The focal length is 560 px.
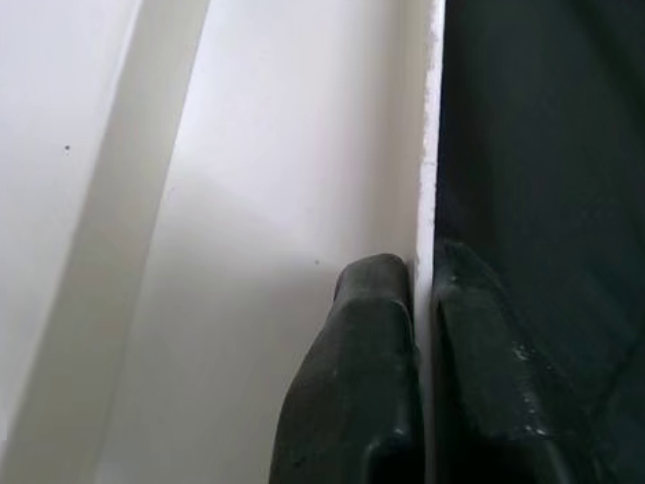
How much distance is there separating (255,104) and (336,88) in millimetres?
25

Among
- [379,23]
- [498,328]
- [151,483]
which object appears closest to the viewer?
[498,328]

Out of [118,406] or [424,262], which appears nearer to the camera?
[424,262]

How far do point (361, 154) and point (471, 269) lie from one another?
83 mm

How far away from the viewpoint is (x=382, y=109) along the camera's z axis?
0.160 meters

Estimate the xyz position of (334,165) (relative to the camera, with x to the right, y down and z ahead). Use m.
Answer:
(0.003, -0.021, 0.155)

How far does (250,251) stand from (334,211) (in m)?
0.024

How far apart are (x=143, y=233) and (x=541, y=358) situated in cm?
11.5

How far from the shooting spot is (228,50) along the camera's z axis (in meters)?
0.182

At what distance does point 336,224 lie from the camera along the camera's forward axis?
146 mm

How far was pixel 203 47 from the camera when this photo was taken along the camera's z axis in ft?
0.603

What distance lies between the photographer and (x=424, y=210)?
8.8 centimetres

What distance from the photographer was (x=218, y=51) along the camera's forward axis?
18.2 centimetres

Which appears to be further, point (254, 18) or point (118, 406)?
point (254, 18)

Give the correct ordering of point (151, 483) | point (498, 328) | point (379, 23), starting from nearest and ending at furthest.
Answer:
point (498, 328) < point (151, 483) < point (379, 23)

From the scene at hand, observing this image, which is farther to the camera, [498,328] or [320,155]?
[320,155]

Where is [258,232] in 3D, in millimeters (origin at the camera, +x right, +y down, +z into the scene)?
(-17, -3, 149)

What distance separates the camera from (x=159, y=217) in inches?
6.18

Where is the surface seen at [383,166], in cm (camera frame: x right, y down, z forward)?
(1.7, -2.1, 15.1)

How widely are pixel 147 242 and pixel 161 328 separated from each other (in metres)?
0.026

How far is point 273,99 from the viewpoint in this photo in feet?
0.558

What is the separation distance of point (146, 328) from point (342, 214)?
5.7 centimetres

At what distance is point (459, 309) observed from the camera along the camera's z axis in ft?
0.229
